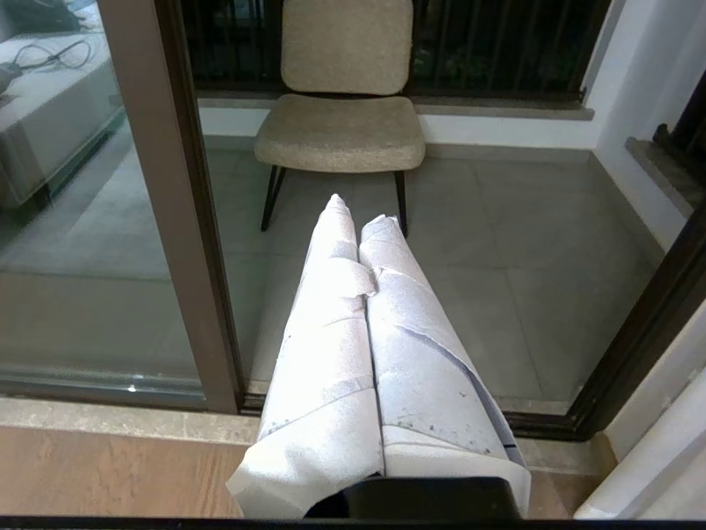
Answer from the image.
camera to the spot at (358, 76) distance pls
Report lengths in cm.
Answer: 204.2 centimetres
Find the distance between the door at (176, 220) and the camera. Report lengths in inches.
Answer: 34.0 inches
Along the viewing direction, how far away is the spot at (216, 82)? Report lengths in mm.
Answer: 2342 millimetres
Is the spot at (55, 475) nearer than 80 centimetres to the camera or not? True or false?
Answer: False
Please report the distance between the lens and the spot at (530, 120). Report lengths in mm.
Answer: 2306 millimetres
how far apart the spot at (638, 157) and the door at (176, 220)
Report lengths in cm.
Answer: 186.4 centimetres
